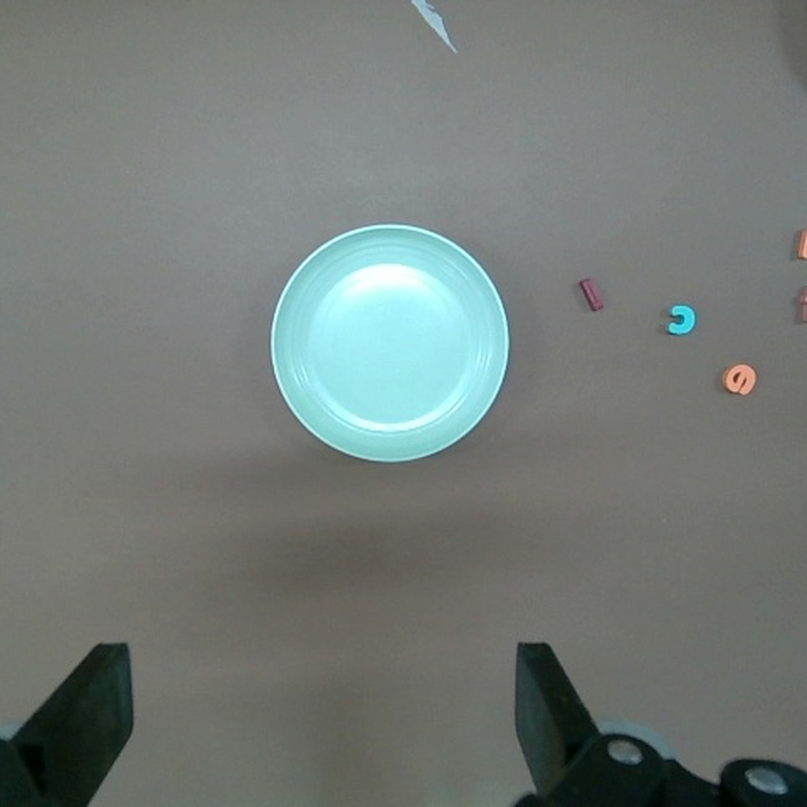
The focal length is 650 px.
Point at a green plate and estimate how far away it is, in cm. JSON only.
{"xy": [389, 327], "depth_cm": 55.7}
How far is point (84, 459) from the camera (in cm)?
58.3
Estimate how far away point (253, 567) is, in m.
0.597
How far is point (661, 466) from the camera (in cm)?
58.1
